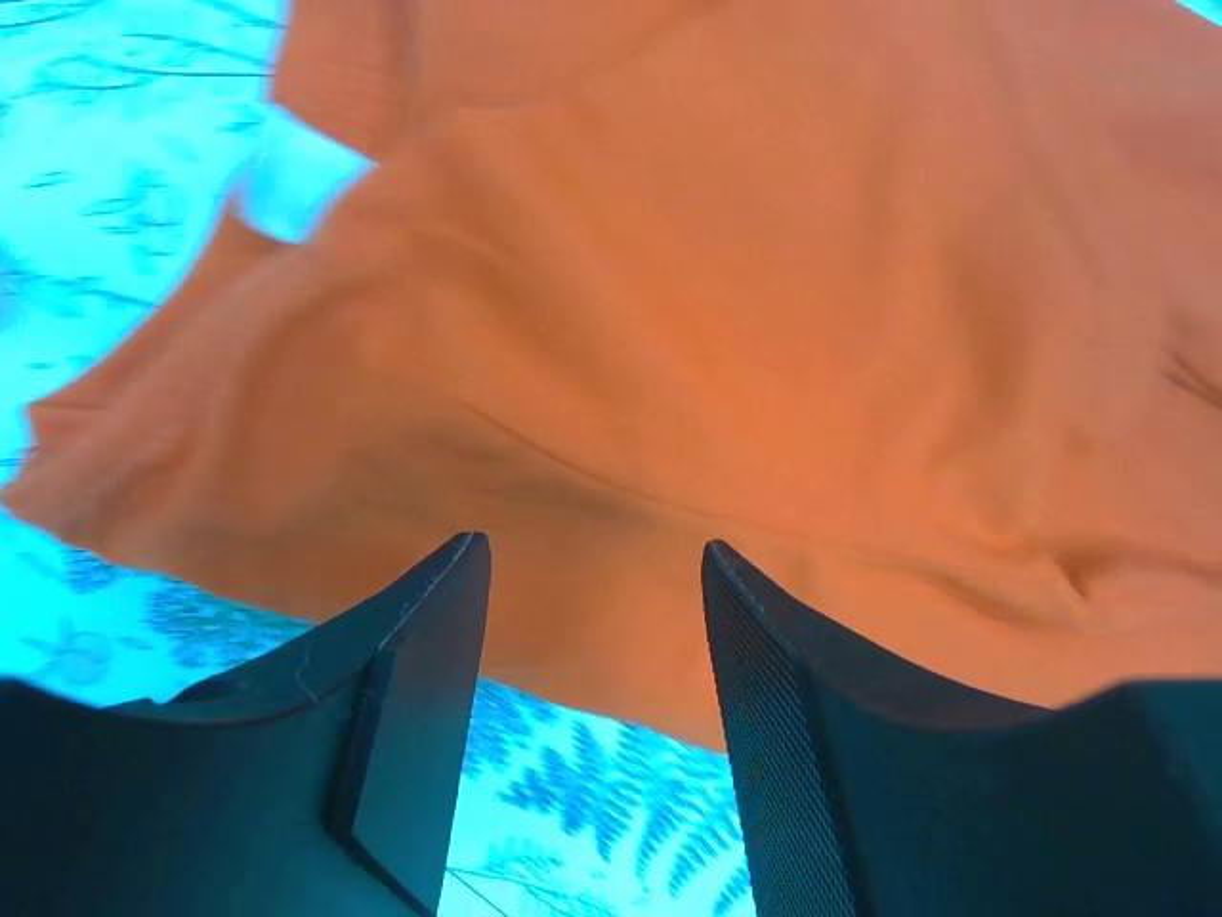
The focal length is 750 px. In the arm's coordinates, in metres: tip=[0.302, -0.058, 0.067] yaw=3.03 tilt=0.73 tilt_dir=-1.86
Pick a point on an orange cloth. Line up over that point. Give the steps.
Orange cloth: pixel (837, 287)
Where the gripper would land: (568, 515)
Offset right in the picture ≈ 0.069 m
Offset up in the picture ≈ 0.056 m
Picture right, in the arm's axes = (cos(yaw), sin(yaw)) = (cos(3.03), sin(3.03)) = (-0.994, 0.111)
Picture up, in the arm's axes = (-sin(yaw), cos(yaw)) = (-0.111, -0.994)
Move = offset right × picture right + offset up × picture up = 0.069 × (-0.994, 0.111) + 0.056 × (-0.111, -0.994) = (-0.075, -0.048) m
Target = tip + move = (0.302, -0.058) + (-0.075, -0.048) = (0.227, -0.106) m
Length of the move = √((-0.075)² + (-0.048)²) = 0.089 m
Already lined up (within 0.02 m)? 0.089 ≥ 0.02, so no
